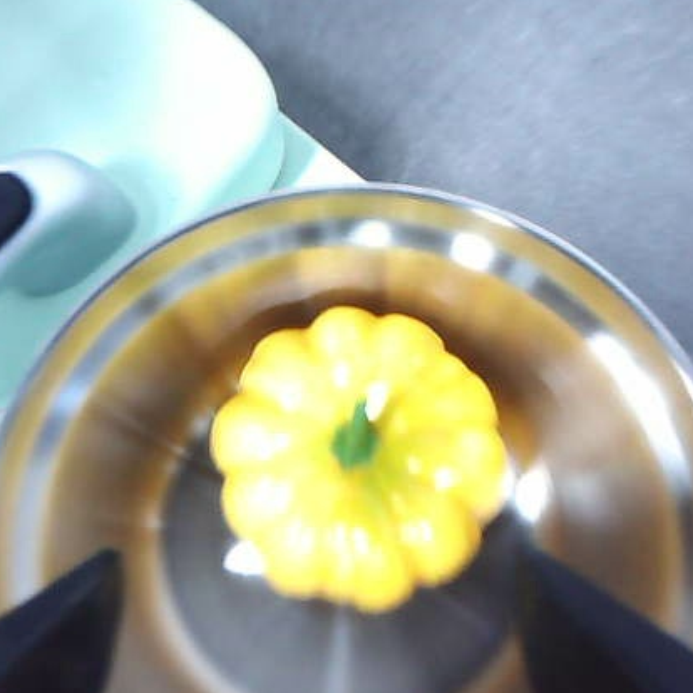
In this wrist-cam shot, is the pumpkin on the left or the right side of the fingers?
right

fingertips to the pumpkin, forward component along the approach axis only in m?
0.06

